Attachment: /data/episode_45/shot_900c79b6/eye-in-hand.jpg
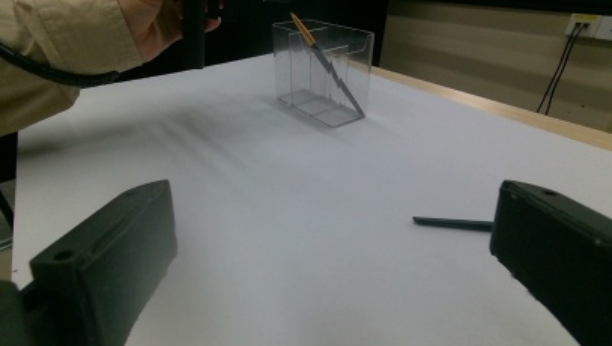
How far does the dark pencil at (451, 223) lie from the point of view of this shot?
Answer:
9.6 inches.
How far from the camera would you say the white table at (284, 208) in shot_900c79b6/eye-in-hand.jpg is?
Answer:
10.5 inches.
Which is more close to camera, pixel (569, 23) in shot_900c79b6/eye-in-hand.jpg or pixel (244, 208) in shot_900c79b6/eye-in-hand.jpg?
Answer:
Pixel (244, 208) in shot_900c79b6/eye-in-hand.jpg.
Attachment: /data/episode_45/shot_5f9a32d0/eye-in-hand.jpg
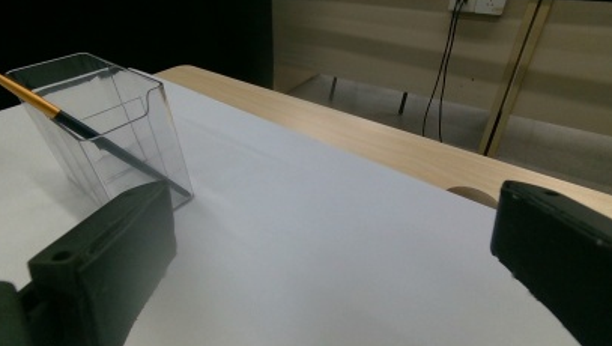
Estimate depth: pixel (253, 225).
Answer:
9.7 inches.
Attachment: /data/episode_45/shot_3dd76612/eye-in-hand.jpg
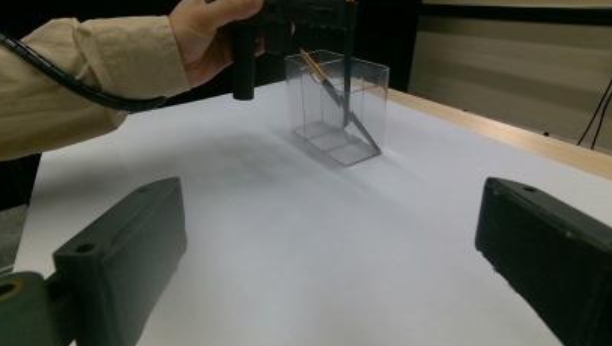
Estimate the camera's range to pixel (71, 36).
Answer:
11.5 inches.
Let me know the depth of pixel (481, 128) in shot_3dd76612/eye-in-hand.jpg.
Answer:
18.4 inches.
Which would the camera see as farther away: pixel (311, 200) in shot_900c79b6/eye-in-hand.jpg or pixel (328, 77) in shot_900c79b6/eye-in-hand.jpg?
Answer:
Pixel (328, 77) in shot_900c79b6/eye-in-hand.jpg.
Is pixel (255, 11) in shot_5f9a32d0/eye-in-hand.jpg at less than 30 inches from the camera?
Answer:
No.
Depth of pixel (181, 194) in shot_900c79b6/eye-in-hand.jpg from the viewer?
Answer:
11.2 inches.
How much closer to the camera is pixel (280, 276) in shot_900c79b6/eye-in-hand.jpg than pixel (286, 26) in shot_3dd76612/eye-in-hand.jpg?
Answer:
4.7 inches.
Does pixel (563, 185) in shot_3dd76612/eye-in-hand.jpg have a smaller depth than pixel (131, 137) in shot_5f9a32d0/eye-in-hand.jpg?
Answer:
No.
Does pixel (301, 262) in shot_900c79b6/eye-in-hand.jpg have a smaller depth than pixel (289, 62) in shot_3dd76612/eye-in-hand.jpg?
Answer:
Yes.
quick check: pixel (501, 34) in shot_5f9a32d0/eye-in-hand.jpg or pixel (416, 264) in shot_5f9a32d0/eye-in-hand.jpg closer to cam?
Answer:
Pixel (416, 264) in shot_5f9a32d0/eye-in-hand.jpg.
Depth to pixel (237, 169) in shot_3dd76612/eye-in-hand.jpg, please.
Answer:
14.7 inches.
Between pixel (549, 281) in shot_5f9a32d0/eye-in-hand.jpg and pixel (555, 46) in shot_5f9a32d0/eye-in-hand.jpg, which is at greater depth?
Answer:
Pixel (555, 46) in shot_5f9a32d0/eye-in-hand.jpg.
